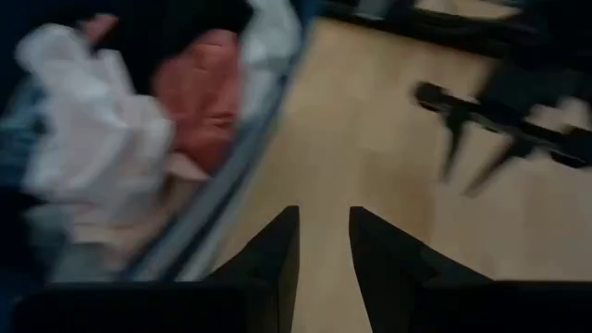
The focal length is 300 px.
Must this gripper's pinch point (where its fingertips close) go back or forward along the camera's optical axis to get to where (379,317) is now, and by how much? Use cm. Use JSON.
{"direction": "back", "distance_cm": 3.1}

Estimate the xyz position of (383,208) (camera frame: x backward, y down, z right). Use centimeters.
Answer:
(-41.7, 5.5, 11.9)

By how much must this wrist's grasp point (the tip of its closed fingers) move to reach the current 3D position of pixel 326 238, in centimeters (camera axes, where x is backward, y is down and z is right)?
(-28.3, 7.1, 2.6)

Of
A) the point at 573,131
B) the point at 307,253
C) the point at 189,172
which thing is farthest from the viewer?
the point at 307,253

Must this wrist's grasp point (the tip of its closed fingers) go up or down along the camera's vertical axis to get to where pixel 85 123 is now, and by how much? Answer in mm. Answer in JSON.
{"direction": "up", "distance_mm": 48}

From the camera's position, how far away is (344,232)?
39.7cm

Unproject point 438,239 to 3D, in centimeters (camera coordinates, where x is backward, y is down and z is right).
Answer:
(-40.0, 9.4, 18.9)

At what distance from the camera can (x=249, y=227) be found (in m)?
0.396

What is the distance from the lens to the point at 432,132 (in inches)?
19.53

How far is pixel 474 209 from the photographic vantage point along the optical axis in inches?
16.86

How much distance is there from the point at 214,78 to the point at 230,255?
22.8cm

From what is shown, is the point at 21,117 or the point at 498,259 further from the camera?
the point at 498,259

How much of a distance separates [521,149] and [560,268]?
0.659 ft

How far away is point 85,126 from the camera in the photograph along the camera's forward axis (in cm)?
18.8

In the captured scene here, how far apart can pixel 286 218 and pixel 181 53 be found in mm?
220

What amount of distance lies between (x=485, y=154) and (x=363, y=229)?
0.484 meters

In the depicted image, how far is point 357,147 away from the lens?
18.59 inches

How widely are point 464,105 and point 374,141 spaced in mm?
170

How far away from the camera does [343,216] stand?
40.7cm

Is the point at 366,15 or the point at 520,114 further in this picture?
the point at 366,15

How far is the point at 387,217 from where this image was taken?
410mm

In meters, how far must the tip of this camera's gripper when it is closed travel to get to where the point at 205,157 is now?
0.144

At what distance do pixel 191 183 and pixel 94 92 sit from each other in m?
0.086

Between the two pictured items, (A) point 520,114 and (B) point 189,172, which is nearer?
(B) point 189,172

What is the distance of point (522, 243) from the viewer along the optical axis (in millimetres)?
405

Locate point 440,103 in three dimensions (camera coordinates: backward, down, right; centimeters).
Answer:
(-33.5, -7.4, 16.0)

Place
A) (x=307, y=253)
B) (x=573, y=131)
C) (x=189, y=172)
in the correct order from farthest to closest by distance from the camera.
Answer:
(x=307, y=253)
(x=573, y=131)
(x=189, y=172)
